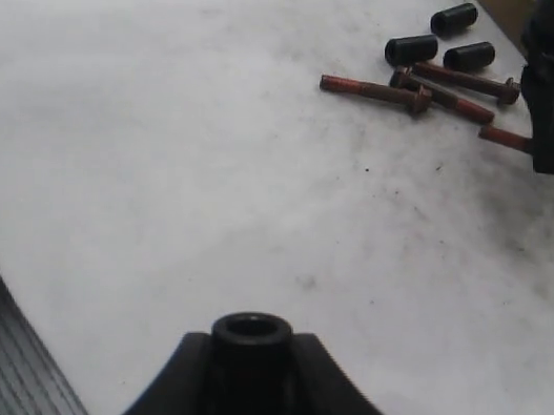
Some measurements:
What is the length of the black cylindrical metal sleeve near (406, 52) at its widest or tallest, whichever is longer? -> around 3.9 cm
Kindly provide the distance between the black cylindrical metal sleeve near (406, 52) and the rusty metal bolt near (417, 102). -> around 4.9 cm
